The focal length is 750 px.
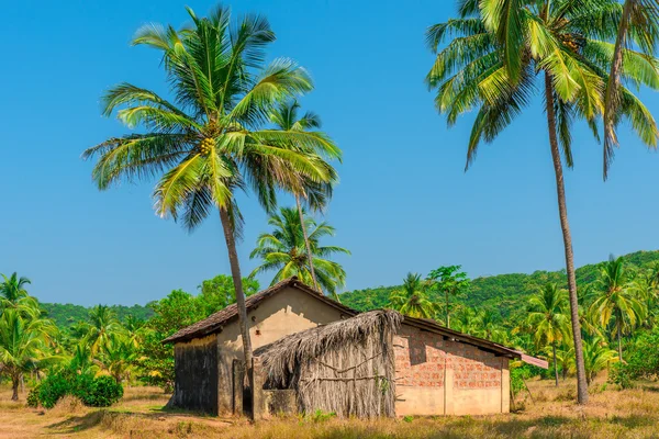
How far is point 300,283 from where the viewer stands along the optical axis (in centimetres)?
2509

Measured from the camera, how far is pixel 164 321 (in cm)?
3359

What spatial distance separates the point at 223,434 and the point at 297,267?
864 inches

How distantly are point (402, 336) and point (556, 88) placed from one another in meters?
8.46

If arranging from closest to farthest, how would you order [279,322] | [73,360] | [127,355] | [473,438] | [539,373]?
[473,438], [279,322], [73,360], [127,355], [539,373]

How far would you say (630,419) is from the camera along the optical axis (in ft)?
63.9

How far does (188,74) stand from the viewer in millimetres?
20969

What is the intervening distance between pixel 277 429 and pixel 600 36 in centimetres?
1553

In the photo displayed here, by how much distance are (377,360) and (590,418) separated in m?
6.01

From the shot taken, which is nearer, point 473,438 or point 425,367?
point 473,438

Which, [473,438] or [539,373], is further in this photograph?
[539,373]

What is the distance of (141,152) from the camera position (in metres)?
21.0

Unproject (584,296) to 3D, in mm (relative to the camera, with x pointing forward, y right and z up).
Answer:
(67812, 23173, -7027)

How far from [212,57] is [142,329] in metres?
22.1

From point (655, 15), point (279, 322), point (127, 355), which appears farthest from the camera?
point (127, 355)

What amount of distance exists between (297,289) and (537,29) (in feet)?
36.9

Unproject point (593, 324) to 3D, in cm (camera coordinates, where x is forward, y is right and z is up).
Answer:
(5350, 1891, -751)

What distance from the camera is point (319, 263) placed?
40.2 metres

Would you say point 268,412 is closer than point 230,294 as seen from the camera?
Yes

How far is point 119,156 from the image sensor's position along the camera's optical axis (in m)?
20.8

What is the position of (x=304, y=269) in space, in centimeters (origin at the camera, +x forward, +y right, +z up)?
(4078, -135, -273)

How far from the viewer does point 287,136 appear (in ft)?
69.4

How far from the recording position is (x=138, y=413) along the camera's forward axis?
905 inches
